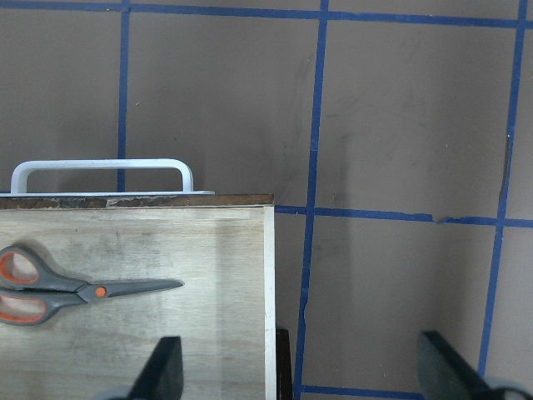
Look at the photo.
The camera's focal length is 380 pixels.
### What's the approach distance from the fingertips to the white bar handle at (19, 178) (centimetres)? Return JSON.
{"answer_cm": 20.9}

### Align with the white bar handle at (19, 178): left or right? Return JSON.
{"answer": "left"}

